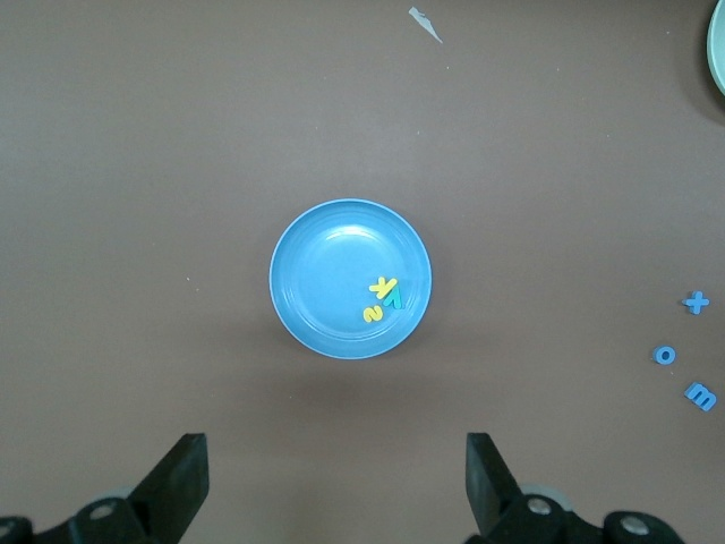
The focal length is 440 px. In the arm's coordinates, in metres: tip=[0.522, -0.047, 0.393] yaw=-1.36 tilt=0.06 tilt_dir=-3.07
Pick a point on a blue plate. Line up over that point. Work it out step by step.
Blue plate: pixel (351, 278)
Spot straight below the gripper: (360, 281)
Gap right in the picture ≈ -0.011 m
Gap up in the picture ≈ 0.005 m
Picture right, in the arm's axes = (cos(yaw), sin(yaw)) = (cos(-1.36), sin(-1.36)) = (0.209, -0.978)
Picture up, in the arm's axes = (-sin(yaw), cos(yaw)) = (0.978, 0.209)
Move = gap right × picture right + gap up × picture up = -0.011 × (0.209, -0.978) + 0.005 × (0.978, 0.209) = (0.003, 0.012) m
Target = tip + move = (0.522, -0.047) + (0.003, 0.012) = (0.525, -0.035) m
Distance to move = √(0.003² + 0.012²) = 0.012 m
Lined up to begin with (within 0.02 m)? 0.012 < 0.02, so yes
